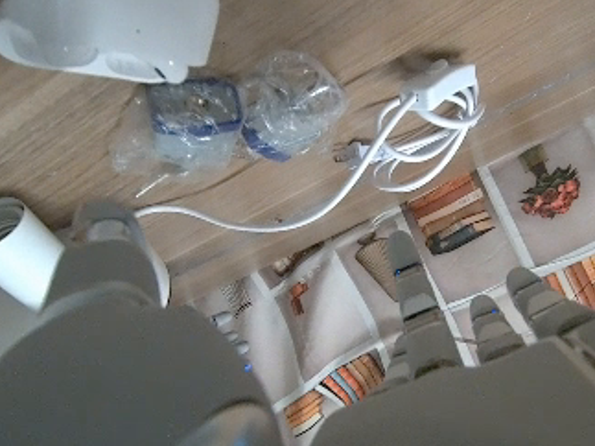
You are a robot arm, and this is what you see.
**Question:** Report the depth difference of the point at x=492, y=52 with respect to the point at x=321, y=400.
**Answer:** -21.7in.

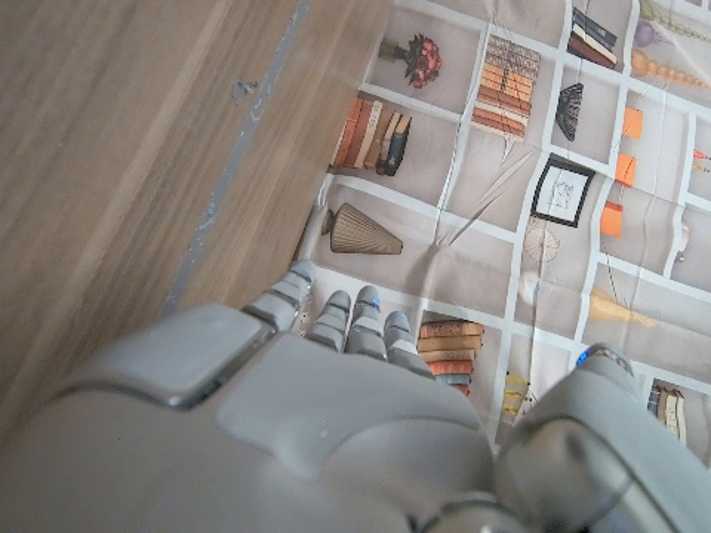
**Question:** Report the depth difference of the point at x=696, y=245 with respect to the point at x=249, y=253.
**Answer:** 7.2in.

